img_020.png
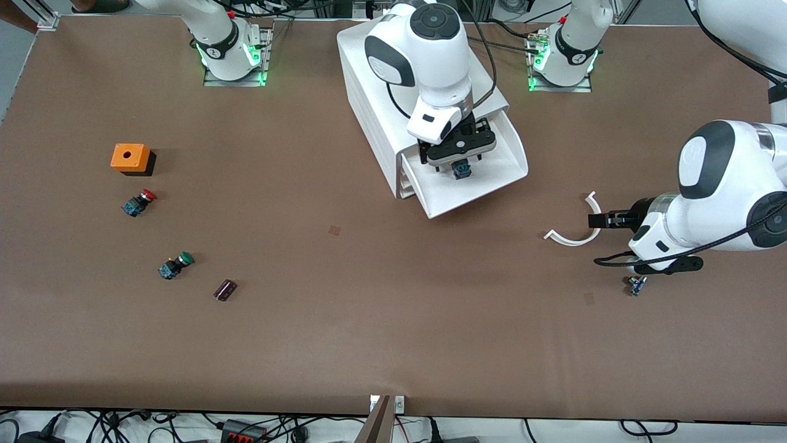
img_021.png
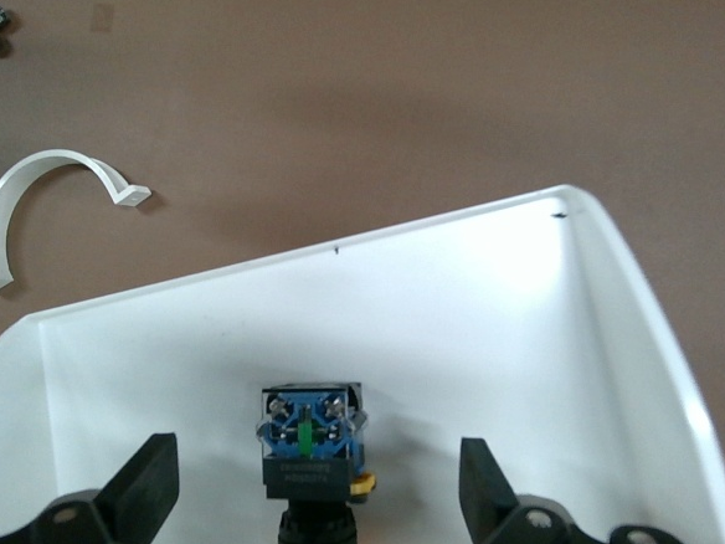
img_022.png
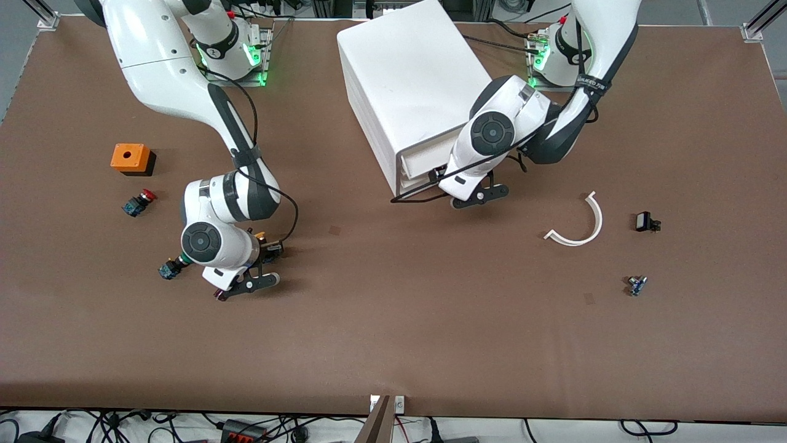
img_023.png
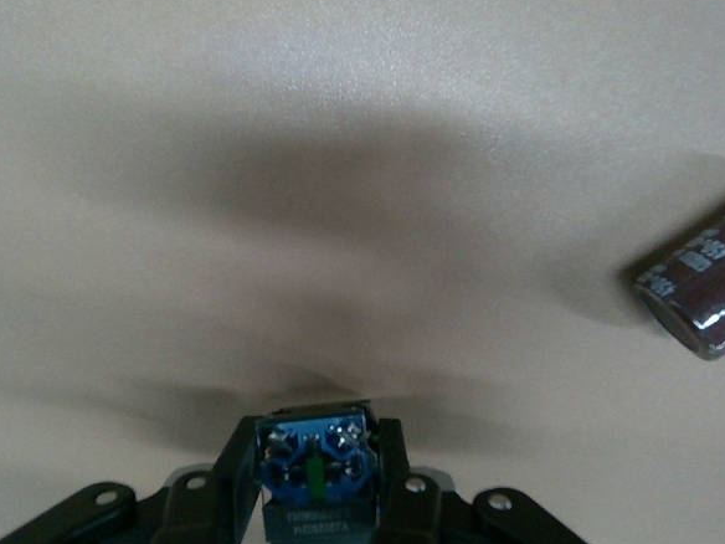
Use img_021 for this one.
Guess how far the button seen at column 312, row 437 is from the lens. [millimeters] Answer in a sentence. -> The button seen at column 312, row 437 sits about 176 millimetres away.
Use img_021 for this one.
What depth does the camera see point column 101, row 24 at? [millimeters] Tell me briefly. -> Looks like 479 millimetres.
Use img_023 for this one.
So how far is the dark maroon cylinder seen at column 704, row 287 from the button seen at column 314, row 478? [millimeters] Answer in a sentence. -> The distance is about 121 millimetres.
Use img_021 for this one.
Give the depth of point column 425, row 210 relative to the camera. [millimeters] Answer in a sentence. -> Point column 425, row 210 sits about 410 millimetres away.
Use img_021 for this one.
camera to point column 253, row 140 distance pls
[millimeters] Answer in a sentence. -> It's about 441 millimetres away.
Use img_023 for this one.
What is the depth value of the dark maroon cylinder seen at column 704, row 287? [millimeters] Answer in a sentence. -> It's roughly 129 millimetres from the lens.
